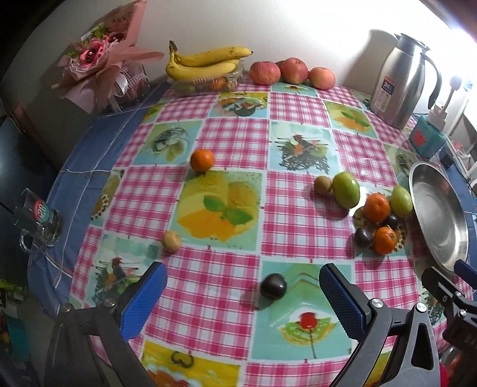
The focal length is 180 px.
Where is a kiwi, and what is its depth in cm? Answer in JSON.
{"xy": [323, 185], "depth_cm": 22.4}
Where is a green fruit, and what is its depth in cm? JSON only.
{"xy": [346, 189], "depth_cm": 20.4}
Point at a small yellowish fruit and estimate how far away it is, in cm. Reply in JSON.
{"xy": [171, 240], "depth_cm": 20.0}
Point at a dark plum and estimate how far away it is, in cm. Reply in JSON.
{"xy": [273, 286], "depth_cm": 17.0}
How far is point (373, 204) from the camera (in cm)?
19.8
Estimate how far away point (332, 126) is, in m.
0.305
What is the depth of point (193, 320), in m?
0.173
